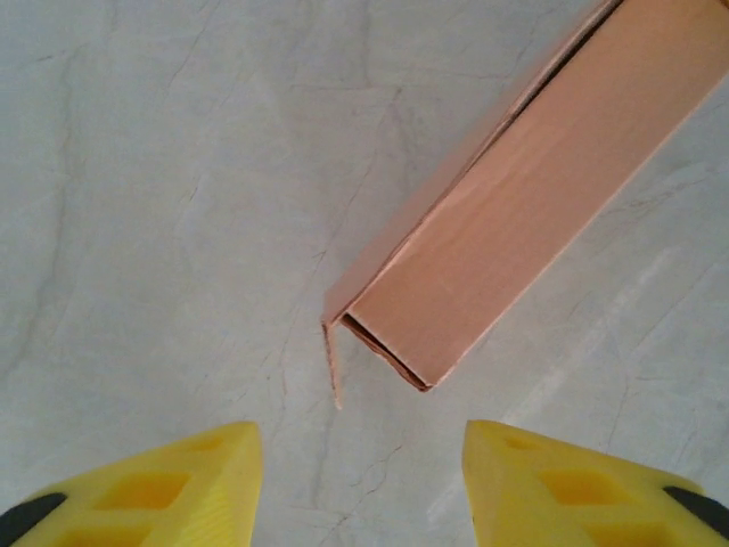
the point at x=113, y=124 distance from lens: 250 millimetres
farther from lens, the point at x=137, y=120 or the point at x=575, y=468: the point at x=137, y=120
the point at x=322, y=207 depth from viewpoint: 245 millimetres
